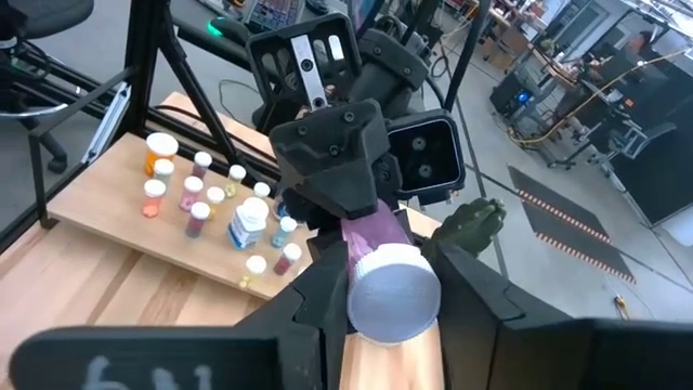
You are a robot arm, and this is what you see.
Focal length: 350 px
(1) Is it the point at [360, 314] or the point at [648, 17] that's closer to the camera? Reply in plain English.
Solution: The point at [360, 314], it seems.
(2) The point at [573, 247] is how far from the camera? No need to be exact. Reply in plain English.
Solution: The depth is 3.4 m.
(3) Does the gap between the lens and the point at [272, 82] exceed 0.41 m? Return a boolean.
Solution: False
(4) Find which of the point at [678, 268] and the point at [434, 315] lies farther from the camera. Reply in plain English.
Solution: The point at [678, 268] lies farther out.
